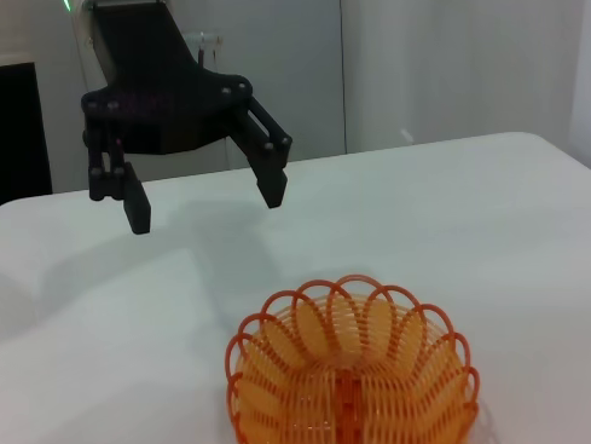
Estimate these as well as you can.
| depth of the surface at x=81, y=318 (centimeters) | 56.3 |
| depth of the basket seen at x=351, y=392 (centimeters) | 46.0 |
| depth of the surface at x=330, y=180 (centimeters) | 77.2 |
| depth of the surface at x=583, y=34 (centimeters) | 78.5 |
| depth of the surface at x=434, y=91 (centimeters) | 157.1 |
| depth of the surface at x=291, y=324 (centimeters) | 49.3 |
